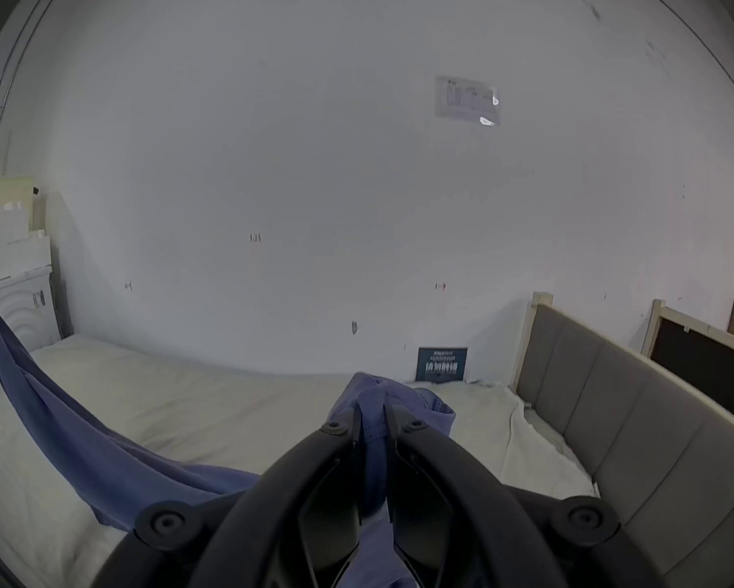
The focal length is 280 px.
the point at x=242, y=312 depth estimate (meters) = 0.919
the point at x=224, y=140 depth estimate (meters) = 0.783
the point at x=585, y=409 depth estimate (meters) = 0.479
the point at x=449, y=286 depth estimate (meters) = 0.886
the point at x=395, y=112 depth estimate (meters) = 0.758
